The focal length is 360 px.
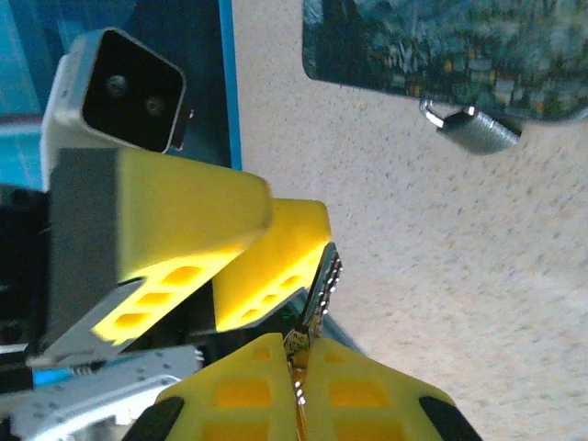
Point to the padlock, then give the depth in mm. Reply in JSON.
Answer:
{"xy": [475, 130], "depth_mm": 182}

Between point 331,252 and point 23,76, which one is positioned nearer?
point 331,252

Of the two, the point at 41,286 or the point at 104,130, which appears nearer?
the point at 41,286

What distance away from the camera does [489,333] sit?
0.745ft

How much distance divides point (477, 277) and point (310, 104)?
0.794 feet

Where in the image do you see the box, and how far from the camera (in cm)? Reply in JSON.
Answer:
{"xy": [441, 46], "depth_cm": 13.3}

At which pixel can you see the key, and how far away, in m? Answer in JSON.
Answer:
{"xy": [319, 283], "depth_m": 0.096}

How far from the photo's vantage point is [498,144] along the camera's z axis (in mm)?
186

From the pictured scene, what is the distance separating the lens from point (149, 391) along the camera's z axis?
0.416m

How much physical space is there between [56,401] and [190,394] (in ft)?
1.436

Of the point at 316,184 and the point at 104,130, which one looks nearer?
the point at 104,130

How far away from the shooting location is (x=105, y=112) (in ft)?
0.478

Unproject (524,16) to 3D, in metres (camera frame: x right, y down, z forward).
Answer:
(0.068, -0.062, 0.105)

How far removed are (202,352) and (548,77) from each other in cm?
44.4

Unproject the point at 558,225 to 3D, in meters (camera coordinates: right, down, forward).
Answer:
(0.131, 0.001, 0.178)

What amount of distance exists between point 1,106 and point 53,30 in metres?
0.141

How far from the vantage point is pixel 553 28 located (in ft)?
0.326

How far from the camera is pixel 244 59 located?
1.740 ft

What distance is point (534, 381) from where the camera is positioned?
0.205m

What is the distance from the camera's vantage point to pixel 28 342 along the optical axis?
4.34 inches
